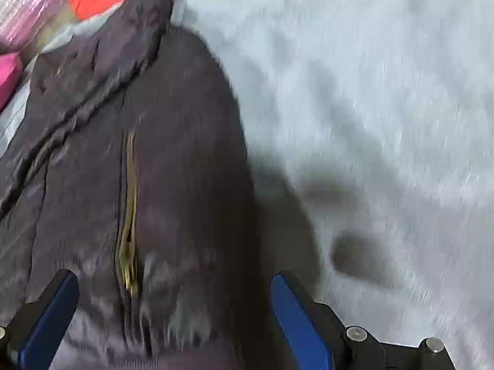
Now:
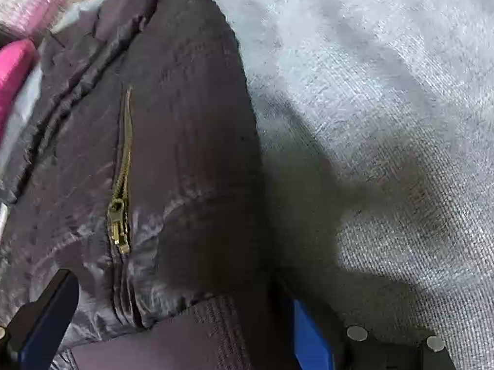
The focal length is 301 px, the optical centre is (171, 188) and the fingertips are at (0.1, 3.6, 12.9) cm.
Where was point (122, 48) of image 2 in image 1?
[121, 87]
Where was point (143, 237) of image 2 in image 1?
[156, 283]
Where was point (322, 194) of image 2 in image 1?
[306, 254]
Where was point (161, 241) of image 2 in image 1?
[174, 294]
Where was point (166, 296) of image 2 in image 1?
[180, 333]
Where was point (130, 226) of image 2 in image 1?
[141, 270]
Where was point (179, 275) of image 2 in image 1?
[193, 318]
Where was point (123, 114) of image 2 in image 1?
[125, 158]
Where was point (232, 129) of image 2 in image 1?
[235, 200]
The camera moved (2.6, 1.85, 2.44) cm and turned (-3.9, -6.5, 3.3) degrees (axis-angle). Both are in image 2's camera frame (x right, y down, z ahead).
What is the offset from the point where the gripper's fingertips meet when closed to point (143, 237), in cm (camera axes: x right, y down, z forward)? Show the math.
Match in image 1: (156, 283)
Lens distortion: small
With the camera's turn undone = (156, 283) rotated by (3.9, 6.5, -3.3) degrees = (195, 261)
Disparity in x = 195 - 143 = 52 px
Pixels from centre = 195 - 171 = 24 px
Depth = (focal length * move right - pixels from centre * move ahead) / disparity = (301 * 2.6 - 24 * 2.44) / 52 = (782.6 - 58.56) / 52 = 724.04 / 52 = 13.9 cm
Right of the camera = (x - centre x) * depth / focal length = (143 - 171) * 13.9 / 301 = -1.3 cm
Down from the camera = (y - centre y) * depth / focal length = (237 - 188) * 13.9 / 301 = 2.3 cm
Offset = (right, down, depth) - fingertips = (-1.3, 2.3, 13.9) - (0.1, 3.6, 12.9) = (-1.4, -1.3, 1.0) cm
If I closed now, would that point be between the fingertips? maybe
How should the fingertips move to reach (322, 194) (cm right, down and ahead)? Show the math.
Match in image 1: (306, 254)
Lens distortion: too large to triangulate
Depth: about 11.0 cm
Right of the camera: about 6.1 cm
Down from the camera: about 0.3 cm
Offset = (right, down, depth) - fingertips = (6.1, 0.3, 11.0) - (0.1, 3.6, 12.9) = (6.0, -3.3, -1.9) cm
If I closed now, would that point be between the fingertips? no
